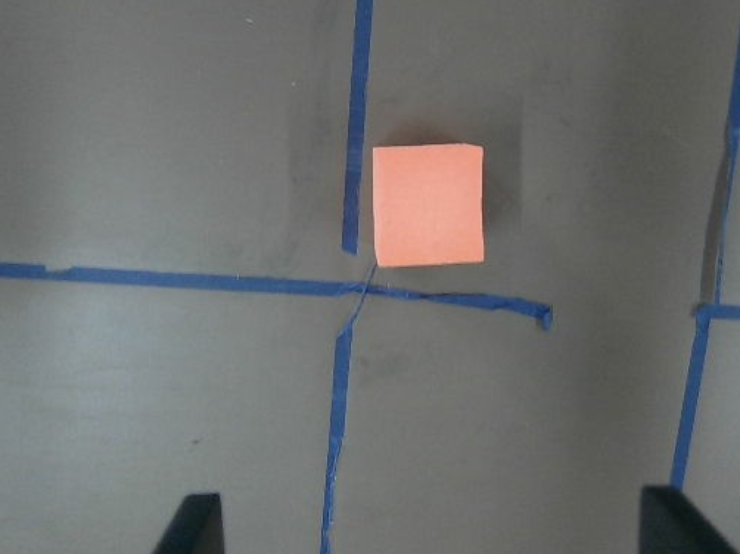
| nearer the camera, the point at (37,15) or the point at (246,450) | the point at (37,15) |
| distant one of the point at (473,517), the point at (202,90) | the point at (473,517) |
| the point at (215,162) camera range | 42.5cm |
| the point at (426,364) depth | 45.6cm |
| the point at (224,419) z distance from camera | 45.9cm |
